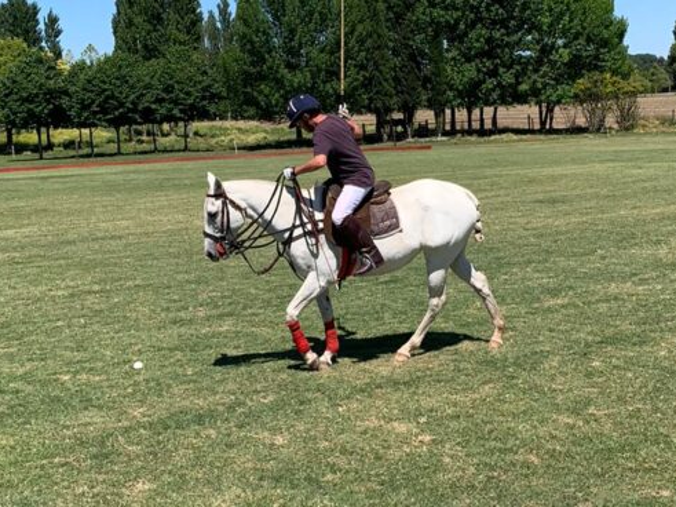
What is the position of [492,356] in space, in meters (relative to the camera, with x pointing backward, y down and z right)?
(-9.31, 1.06, 1.60)

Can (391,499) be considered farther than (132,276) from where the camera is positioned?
No

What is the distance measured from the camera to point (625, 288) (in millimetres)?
12527

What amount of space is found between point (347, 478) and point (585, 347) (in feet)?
13.6

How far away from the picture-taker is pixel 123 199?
1207 inches

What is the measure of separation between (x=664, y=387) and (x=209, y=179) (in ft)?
15.1

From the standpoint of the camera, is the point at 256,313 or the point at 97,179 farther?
the point at 97,179

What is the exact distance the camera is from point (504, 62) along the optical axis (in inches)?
3077

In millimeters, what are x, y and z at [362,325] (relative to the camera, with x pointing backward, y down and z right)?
(-11116, 893, 306)

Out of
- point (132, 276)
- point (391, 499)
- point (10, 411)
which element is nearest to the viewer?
point (391, 499)

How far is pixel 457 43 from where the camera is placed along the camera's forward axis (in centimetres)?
7916

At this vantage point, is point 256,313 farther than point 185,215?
No

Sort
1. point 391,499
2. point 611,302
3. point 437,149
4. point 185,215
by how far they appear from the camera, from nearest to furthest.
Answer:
point 391,499
point 611,302
point 185,215
point 437,149

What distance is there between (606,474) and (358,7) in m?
73.8

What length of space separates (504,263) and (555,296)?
9.37 ft

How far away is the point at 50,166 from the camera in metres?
58.2

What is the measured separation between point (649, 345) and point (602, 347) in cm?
50

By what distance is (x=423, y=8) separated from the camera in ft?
259

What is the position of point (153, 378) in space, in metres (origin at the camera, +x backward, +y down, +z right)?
(-8.98, 1.24, -1.84)

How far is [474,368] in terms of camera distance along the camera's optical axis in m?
8.87

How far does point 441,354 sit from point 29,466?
14.6 ft

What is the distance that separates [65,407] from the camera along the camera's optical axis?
810cm

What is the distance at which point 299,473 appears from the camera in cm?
635
